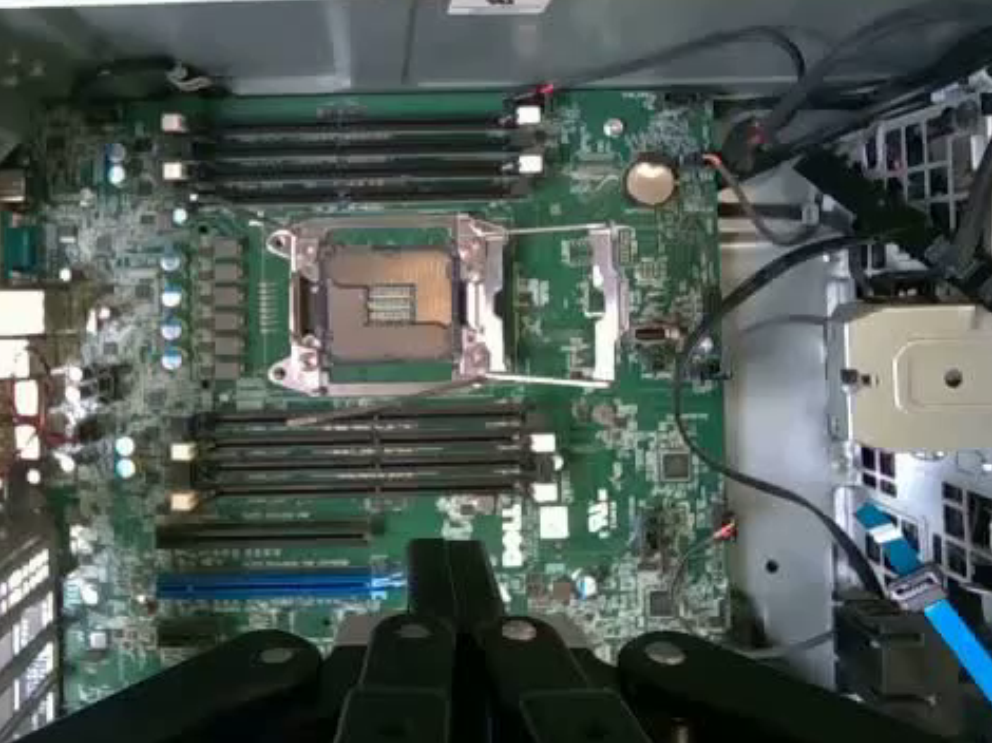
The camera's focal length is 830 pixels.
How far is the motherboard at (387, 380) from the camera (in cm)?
35.6
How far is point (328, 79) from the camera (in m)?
0.343
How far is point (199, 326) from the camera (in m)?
0.358
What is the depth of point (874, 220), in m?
0.322
